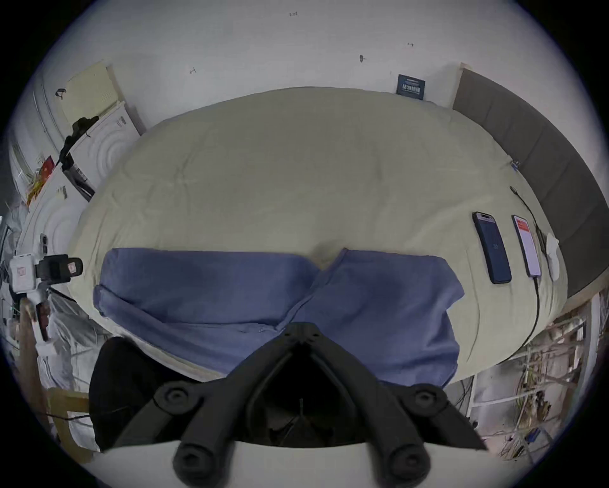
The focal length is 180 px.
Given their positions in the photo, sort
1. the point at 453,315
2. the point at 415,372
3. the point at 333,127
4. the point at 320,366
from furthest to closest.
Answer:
the point at 333,127, the point at 453,315, the point at 415,372, the point at 320,366

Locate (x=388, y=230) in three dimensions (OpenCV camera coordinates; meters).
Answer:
(0.126, -0.021, 0.252)

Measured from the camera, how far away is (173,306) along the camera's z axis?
212 mm

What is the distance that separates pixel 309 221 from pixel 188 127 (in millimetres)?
758

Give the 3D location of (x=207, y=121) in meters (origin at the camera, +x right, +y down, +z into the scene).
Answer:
(-0.396, -0.499, 0.554)

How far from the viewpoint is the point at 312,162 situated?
1.098ft

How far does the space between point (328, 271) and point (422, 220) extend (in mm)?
185

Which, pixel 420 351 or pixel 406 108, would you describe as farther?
pixel 406 108

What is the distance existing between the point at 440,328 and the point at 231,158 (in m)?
0.50

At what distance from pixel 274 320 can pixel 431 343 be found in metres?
0.20

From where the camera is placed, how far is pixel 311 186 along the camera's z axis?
0.992ft

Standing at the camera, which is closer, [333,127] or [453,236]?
[453,236]

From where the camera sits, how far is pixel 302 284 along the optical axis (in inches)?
8.61

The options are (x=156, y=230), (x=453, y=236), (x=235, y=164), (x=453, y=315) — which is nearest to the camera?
(x=453, y=315)

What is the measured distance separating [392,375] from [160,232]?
0.44 meters

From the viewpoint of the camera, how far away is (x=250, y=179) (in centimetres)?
32.5

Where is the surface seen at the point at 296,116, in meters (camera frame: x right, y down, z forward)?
(-0.027, -0.391, 0.463)

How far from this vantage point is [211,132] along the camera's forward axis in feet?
1.57

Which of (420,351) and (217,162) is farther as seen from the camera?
(217,162)

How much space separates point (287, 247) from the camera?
0.25m

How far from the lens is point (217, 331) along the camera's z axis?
0.20 meters

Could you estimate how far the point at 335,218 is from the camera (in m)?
0.27

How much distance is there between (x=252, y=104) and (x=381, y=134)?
56.0 cm
